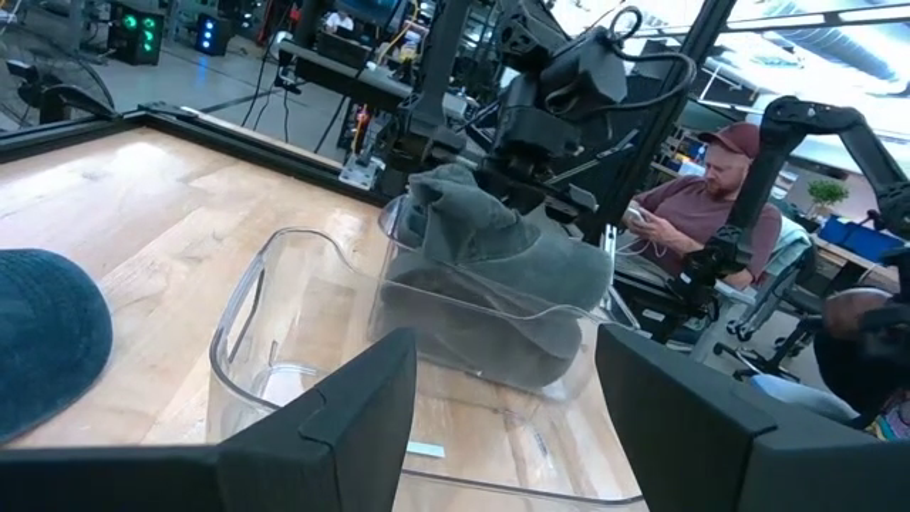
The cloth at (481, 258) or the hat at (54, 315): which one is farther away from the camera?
cloth
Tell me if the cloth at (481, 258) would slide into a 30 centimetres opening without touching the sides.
Yes.
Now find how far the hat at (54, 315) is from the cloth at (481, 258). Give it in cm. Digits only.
27.1
